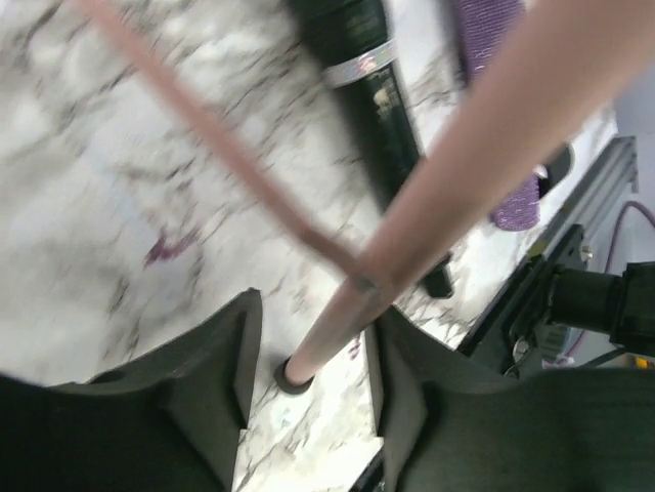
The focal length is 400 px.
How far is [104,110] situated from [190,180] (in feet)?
0.14

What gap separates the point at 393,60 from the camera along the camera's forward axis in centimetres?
20.1

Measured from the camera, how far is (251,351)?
0.14 m

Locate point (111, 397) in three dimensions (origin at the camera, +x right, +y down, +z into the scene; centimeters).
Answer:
(-2.8, 1.8, 5.0)

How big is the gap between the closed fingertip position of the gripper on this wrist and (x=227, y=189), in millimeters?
77

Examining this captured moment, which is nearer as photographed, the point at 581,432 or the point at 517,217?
the point at 581,432

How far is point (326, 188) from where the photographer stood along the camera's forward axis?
0.757 ft

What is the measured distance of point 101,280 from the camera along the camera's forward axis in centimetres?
16.1

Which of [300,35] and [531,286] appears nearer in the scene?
[300,35]

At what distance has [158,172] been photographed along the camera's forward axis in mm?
170

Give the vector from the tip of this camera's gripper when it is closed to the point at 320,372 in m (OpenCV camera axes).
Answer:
(0.001, 0.055, 0.094)

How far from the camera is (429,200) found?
0.211ft

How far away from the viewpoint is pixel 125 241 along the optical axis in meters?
0.17

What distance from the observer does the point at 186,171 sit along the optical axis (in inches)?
7.01

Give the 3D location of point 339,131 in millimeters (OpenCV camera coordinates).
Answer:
(5, -69, 232)

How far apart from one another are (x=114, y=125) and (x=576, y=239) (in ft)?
1.62

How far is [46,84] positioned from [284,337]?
0.15 meters

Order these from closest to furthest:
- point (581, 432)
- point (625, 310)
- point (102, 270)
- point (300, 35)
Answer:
point (581, 432), point (102, 270), point (300, 35), point (625, 310)

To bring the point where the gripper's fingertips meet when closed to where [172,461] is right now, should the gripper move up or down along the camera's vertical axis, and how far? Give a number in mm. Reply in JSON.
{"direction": "down", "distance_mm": 18}

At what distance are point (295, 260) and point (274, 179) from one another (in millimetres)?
46

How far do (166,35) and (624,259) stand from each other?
723 mm

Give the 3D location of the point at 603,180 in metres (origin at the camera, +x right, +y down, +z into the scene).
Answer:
(0.365, -0.094, 0.531)

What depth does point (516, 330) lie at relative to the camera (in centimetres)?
39.4

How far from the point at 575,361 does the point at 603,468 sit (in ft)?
1.97

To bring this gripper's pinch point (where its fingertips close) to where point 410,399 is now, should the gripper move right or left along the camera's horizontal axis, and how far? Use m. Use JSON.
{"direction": "right", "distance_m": 0.022}

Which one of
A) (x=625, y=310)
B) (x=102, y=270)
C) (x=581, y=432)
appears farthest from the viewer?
(x=625, y=310)

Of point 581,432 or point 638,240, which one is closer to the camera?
point 581,432
